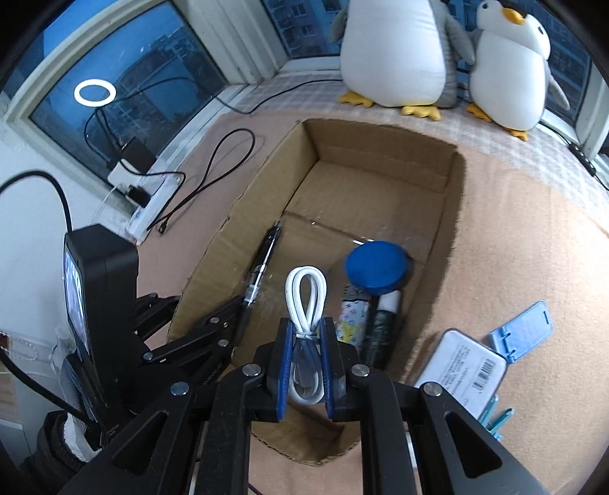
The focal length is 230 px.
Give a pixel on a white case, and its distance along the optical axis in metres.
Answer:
(464,366), 0.132 metres

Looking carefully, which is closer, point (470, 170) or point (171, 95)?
point (470, 170)

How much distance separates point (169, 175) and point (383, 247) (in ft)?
1.215

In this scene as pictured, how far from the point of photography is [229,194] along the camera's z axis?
300mm

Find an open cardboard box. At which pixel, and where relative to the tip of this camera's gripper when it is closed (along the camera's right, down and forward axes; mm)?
(381,156), offset (76, -147, 82)

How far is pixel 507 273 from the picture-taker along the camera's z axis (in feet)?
0.529

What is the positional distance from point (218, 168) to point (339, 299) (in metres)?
0.279

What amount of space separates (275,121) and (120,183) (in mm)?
283

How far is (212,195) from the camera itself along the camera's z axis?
1.020 ft

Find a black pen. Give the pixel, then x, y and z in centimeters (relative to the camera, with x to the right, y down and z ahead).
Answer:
(261, 267), at (-4.3, 0.2, 22.4)

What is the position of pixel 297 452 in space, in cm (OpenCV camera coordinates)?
(-0.5, 12.1, 11.6)

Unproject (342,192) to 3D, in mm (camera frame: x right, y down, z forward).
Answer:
(39, -76, 236)

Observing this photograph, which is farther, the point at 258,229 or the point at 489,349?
the point at 258,229

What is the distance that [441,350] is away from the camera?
0.143 metres

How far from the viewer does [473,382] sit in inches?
4.92

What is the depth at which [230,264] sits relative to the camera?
8.47 inches

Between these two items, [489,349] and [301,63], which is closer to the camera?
[489,349]

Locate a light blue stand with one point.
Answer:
[522,331]

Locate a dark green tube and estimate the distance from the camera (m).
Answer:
(381, 328), 0.166 m

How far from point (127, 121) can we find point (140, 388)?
0.478 meters

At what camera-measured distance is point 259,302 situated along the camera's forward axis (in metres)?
0.223

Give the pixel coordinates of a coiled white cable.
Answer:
(306, 293)

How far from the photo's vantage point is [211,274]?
7.84 inches
